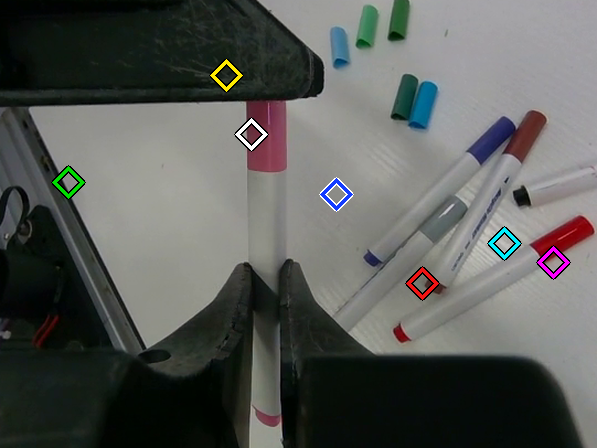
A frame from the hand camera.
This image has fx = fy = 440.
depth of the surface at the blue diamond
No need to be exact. about 31 cm
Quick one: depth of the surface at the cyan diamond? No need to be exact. about 25 cm
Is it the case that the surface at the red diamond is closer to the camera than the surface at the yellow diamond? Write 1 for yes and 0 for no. 0
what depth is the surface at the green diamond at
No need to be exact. about 47 cm
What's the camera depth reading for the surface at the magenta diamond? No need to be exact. about 24 cm
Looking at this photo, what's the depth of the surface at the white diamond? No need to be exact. about 13 cm
